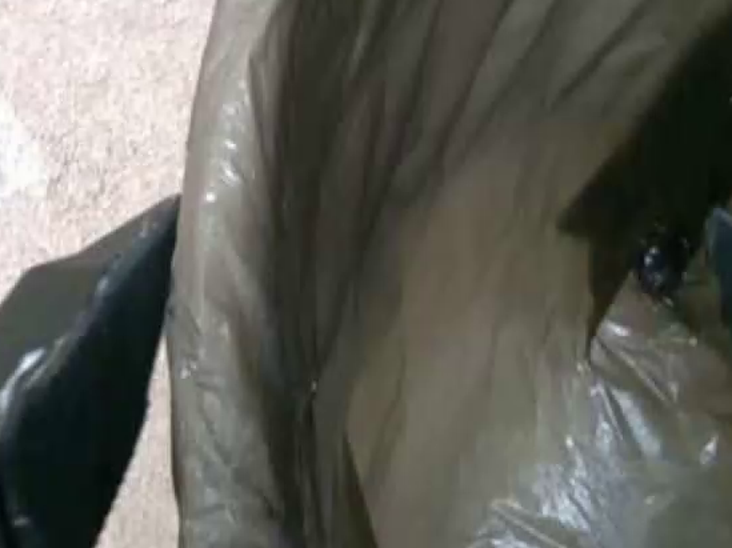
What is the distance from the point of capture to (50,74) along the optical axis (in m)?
0.366

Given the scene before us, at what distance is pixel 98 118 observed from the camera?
1.178ft

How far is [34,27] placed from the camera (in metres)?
0.374

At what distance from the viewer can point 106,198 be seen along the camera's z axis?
34.5 centimetres

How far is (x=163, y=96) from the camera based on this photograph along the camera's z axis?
0.368m

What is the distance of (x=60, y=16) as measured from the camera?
1.241 ft

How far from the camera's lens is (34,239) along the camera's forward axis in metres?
0.333

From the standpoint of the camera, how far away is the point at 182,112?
14.43 inches

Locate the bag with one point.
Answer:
[472,140]
